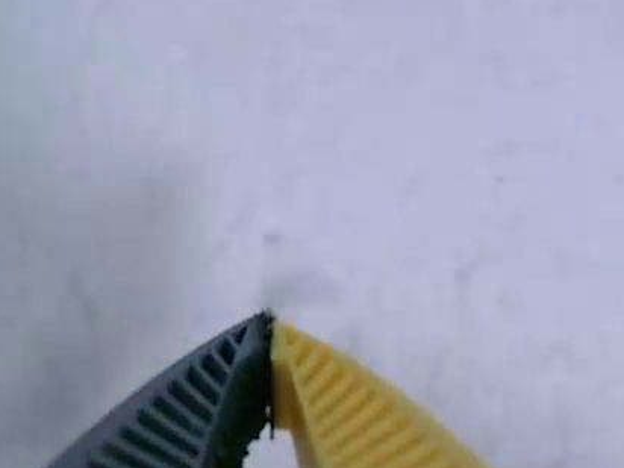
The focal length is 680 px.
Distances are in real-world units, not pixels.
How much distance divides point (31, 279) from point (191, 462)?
3.69 inches

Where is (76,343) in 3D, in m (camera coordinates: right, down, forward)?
(-0.056, 0.026, 0.165)

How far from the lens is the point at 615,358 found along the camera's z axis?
0.177 m

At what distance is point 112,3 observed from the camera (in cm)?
18.7

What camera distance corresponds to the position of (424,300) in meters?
0.176

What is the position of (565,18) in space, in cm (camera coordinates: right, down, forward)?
(7.3, -6.2, 19.7)

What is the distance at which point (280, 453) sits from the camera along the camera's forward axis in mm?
161

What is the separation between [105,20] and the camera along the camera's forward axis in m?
0.185

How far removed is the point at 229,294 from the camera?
171 millimetres

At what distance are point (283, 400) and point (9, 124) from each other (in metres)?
0.109

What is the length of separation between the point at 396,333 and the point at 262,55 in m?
0.083

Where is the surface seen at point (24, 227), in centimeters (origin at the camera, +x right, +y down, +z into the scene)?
(-7.1, -0.2, 17.0)

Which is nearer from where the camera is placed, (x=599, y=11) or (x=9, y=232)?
(x=9, y=232)

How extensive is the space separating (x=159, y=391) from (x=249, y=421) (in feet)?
0.053

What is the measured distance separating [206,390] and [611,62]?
0.152m

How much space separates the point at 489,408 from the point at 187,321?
78mm

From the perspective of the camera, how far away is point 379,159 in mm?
184

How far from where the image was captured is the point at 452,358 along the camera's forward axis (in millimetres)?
173

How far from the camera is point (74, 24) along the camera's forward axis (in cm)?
18.4
